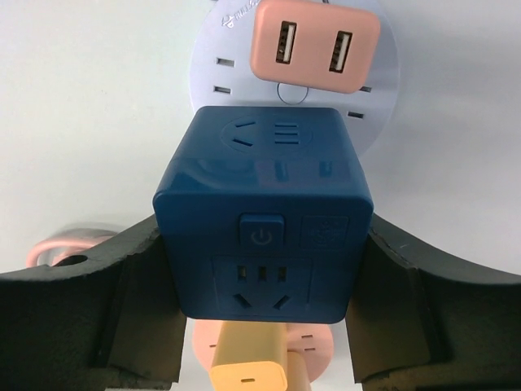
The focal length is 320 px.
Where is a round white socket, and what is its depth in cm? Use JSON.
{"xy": [223, 81], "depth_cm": 15.1}
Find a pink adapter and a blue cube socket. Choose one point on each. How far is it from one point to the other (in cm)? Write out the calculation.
Pink adapter: at (310, 44), depth ~ 10.6 cm
Blue cube socket: at (263, 204), depth ~ 9.1 cm
Difference in the image plane ~ 5.5 cm
Depth difference = 10.6 - 9.1 = 1.5 cm
Total distance = sqrt(difference in the image plane**2 + depth difference**2) = sqrt(5.5**2 + 1.5**2) = 5.7 cm
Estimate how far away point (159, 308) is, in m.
0.10
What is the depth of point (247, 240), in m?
0.10
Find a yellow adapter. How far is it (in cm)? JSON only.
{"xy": [250, 358], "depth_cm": 18.0}
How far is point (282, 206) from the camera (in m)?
0.09
